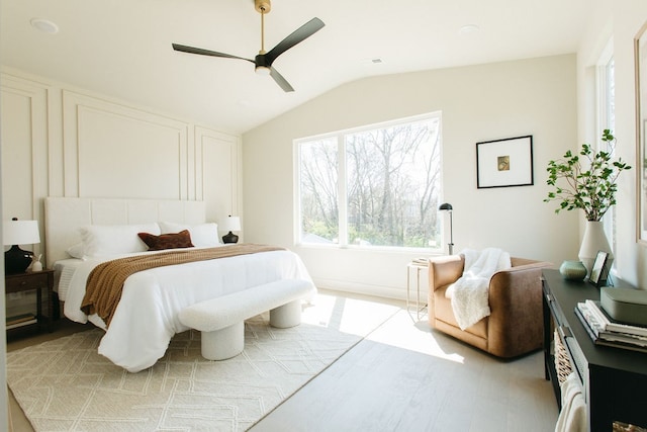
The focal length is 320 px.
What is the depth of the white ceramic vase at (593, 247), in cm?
187.7
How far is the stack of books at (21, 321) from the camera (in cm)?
300.8
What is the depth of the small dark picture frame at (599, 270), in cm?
172.1
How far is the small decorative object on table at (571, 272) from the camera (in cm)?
186.9
